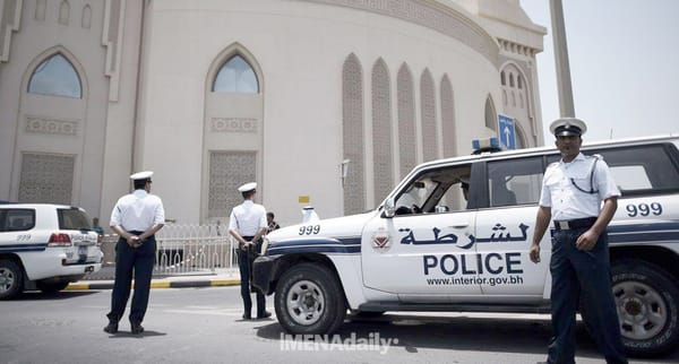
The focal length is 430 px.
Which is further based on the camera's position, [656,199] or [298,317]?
[298,317]

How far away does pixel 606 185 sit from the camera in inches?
121

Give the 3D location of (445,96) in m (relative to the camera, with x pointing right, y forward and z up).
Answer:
(5.13, 20.92, 4.14)

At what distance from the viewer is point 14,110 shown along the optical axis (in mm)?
15359

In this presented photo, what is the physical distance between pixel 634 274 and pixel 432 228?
167 centimetres

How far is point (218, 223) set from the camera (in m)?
15.5

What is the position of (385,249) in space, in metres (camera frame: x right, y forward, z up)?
(0.46, 4.34, -0.68)

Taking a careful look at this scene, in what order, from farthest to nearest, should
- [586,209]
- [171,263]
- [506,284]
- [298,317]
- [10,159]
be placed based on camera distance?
[10,159] > [171,263] > [298,317] > [506,284] > [586,209]

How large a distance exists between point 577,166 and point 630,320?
1.41m

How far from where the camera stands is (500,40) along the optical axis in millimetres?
30641

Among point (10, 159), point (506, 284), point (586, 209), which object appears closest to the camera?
point (586, 209)

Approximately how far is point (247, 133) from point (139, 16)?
22.1 ft

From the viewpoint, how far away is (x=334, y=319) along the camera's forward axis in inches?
173

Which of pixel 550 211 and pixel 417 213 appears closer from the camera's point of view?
pixel 550 211

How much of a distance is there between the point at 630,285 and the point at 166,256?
1224cm

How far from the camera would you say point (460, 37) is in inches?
869

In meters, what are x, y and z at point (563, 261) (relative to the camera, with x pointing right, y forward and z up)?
(1.62, 3.13, -0.58)

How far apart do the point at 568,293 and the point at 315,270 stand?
2405 mm

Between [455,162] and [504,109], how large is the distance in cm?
2687

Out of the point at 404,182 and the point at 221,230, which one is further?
the point at 221,230

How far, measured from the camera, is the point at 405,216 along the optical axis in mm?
4430

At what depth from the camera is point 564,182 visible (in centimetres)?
322

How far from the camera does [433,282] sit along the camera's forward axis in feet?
13.5
